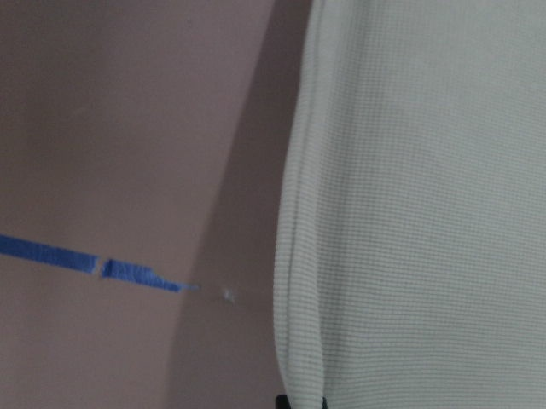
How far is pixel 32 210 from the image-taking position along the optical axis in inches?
8.00

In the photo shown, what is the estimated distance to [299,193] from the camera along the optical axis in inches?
6.67

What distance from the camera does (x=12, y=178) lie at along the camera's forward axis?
7.91 inches

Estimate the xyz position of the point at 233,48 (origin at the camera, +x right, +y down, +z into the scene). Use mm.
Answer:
(-21, -82, 206)

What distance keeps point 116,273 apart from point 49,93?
0.321 feet

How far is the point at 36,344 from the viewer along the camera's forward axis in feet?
0.68

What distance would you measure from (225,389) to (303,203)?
0.387 feet

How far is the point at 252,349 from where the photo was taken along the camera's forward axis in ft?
0.71

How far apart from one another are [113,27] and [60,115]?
0.171 ft

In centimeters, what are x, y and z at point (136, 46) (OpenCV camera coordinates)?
(-7.0, -8.2, 20.2)

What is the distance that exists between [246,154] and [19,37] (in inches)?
5.01

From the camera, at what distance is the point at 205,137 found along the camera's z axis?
208mm

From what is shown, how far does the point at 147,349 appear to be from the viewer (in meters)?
0.21

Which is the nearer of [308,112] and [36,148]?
[308,112]

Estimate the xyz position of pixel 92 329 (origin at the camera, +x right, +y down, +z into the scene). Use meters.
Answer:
(-0.095, 0.065, 0.209)

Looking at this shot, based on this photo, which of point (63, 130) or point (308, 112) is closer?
point (308, 112)

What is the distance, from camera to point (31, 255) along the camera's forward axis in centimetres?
20.4

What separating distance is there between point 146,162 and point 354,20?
5.03 inches

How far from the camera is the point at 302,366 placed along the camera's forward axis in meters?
0.15

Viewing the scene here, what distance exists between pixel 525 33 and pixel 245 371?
0.778ft
